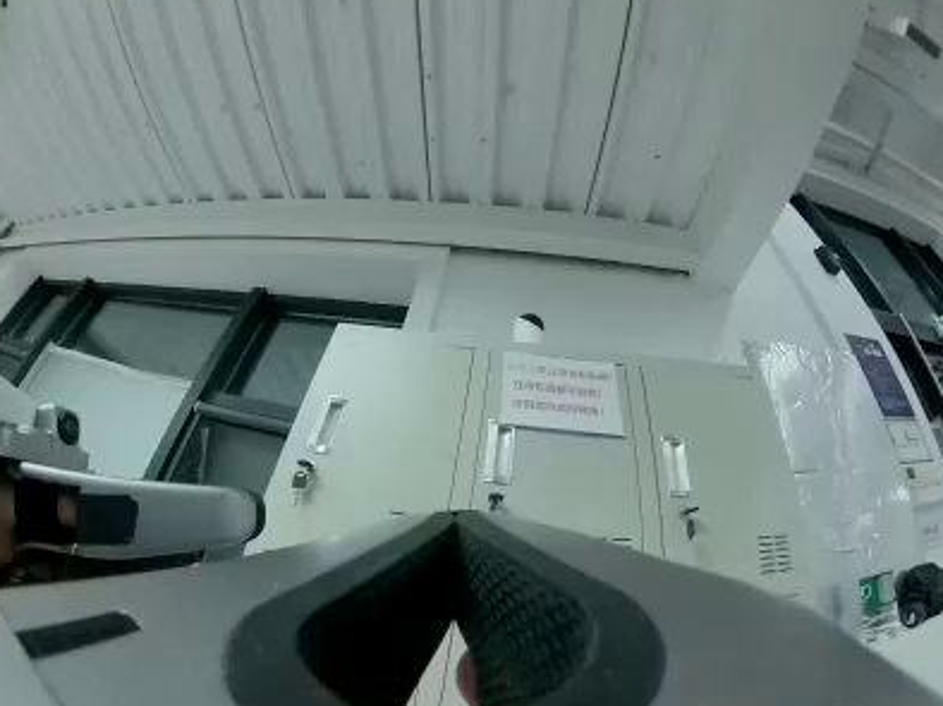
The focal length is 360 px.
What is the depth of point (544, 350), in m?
0.68
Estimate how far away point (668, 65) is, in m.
1.01
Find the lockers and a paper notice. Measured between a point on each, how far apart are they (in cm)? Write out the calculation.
Lockers: pixel (566, 460), depth ≈ 54.6 cm
Paper notice: pixel (558, 393), depth ≈ 62.1 cm
Difference across the image ≈ 9.8 cm
Depth difference = 62.1 - 54.6 = 7.5 cm
Total distance = √(difference across the image² + depth difference²) = √(9.8² + 7.5²) = 12.3 cm
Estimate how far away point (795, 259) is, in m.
1.62
